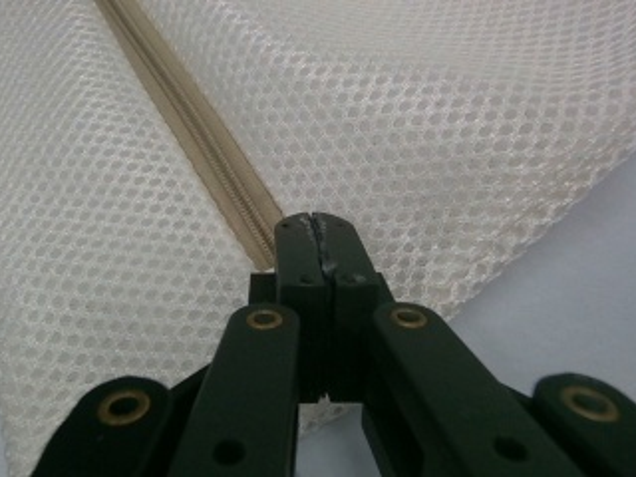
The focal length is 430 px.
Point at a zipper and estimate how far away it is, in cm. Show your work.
Location: (193, 120)
Endpoints: (176, 138), (215, 113)
Apparent size = √((215 − 176)² + (138 − 113)²) = 46 px
Real size ≈ 1.4 cm
Distance = focal length × real size ÷ apparent size = 430 × 1.4 ÷ 46 = 13.1 cm
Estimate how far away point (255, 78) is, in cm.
12.7
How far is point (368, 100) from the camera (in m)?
0.11
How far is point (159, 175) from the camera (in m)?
0.12
